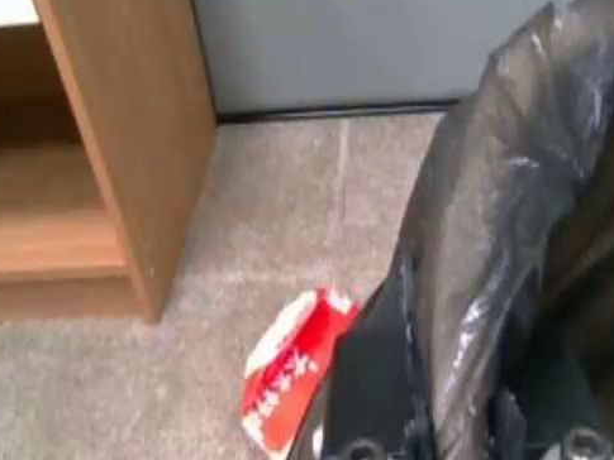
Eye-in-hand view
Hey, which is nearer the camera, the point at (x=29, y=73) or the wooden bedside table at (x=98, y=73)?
The nearer one is the wooden bedside table at (x=98, y=73).
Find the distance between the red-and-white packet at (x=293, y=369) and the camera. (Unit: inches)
The red-and-white packet at (x=293, y=369) sits about 24.5 inches away.
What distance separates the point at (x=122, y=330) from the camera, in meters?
Depth: 0.752 meters.
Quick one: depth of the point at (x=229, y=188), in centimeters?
The camera is 89.6 centimeters from the point at (x=229, y=188).
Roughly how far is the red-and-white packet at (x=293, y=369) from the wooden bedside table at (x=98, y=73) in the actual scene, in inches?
11.3 inches or so.
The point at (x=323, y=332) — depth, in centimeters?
About 64.4 centimeters.
